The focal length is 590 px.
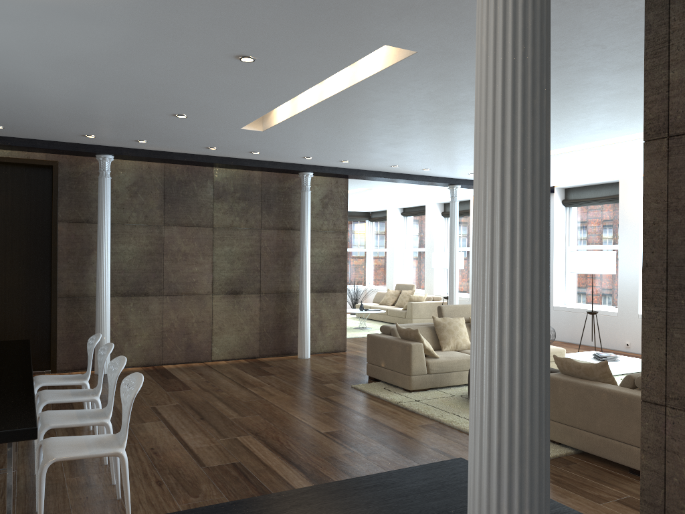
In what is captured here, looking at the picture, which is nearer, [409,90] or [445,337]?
[409,90]

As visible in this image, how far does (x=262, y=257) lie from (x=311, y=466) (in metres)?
5.11

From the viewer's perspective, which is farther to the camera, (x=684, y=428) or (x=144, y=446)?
(x=144, y=446)

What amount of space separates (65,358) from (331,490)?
7.31 meters

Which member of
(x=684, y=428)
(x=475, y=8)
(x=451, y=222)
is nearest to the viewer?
(x=684, y=428)

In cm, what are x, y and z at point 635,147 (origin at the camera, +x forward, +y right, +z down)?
(746, 369, -138)

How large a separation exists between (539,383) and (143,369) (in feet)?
25.5

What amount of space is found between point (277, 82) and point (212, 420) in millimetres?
3179

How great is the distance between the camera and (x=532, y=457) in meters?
1.24

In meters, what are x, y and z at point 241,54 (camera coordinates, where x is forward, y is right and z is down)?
(4.19, -0.71, -1.43)

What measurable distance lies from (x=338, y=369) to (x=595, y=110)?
474 centimetres

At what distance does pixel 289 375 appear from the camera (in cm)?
786

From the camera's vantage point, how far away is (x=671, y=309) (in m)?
2.20

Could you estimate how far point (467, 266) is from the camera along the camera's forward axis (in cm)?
1440

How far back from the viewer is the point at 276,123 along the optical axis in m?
6.38

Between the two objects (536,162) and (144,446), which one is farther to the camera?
(144,446)

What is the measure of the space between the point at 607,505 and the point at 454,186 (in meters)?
7.40

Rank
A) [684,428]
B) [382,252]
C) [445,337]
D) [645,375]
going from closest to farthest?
[684,428] → [645,375] → [445,337] → [382,252]

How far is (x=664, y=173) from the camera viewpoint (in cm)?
223

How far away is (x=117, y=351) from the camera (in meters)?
8.21

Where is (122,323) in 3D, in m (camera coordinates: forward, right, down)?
(8.24, -3.05, 0.92)

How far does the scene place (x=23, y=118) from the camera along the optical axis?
6215 millimetres

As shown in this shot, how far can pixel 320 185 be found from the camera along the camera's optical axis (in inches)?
381
